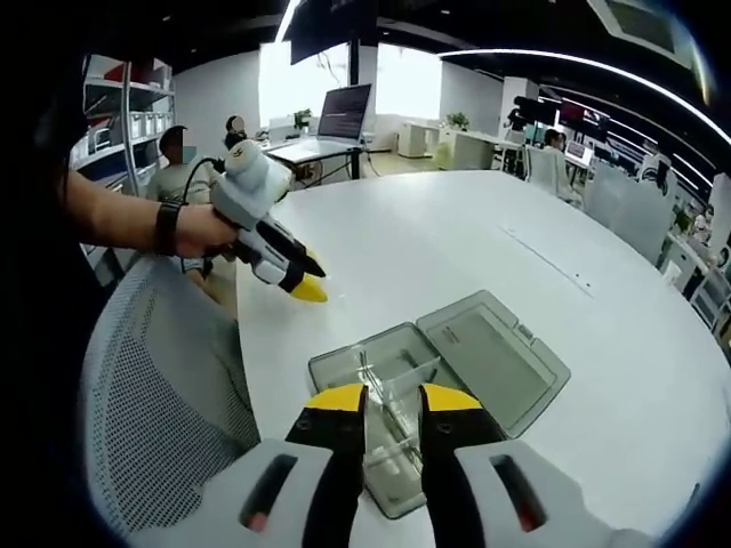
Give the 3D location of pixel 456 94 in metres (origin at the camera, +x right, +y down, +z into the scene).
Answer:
(1.714, -4.343, 4.306)

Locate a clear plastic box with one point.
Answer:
[395,356]

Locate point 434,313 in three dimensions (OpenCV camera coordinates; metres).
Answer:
(0.060, 0.041, 0.278)

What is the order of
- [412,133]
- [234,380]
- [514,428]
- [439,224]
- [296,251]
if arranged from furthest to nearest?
1. [412,133]
2. [439,224]
3. [296,251]
4. [234,380]
5. [514,428]

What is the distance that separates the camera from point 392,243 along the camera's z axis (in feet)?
1.536

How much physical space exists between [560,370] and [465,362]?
4.72 inches

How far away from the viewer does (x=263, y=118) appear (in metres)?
3.200

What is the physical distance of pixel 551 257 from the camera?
458 mm

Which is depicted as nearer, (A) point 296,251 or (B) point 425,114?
(A) point 296,251

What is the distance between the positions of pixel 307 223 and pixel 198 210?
344 millimetres

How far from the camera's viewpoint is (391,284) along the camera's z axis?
37.5 cm

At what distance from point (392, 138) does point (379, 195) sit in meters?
4.839

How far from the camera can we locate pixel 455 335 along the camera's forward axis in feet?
0.857

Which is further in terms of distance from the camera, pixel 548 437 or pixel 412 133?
pixel 412 133

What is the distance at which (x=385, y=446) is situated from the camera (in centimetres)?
18.9

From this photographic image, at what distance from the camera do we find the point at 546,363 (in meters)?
0.223

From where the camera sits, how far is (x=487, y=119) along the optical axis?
15.950ft

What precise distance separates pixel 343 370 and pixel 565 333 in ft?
1.084
